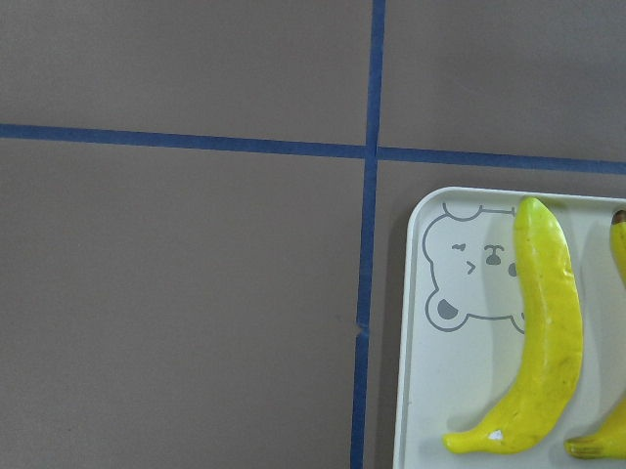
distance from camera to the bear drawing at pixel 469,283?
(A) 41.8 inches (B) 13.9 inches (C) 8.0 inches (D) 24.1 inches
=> B
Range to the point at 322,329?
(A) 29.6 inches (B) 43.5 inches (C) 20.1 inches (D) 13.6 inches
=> D
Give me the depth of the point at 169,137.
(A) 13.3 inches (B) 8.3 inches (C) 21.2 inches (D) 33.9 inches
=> A
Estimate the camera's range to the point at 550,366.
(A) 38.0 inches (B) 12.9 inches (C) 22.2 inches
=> B
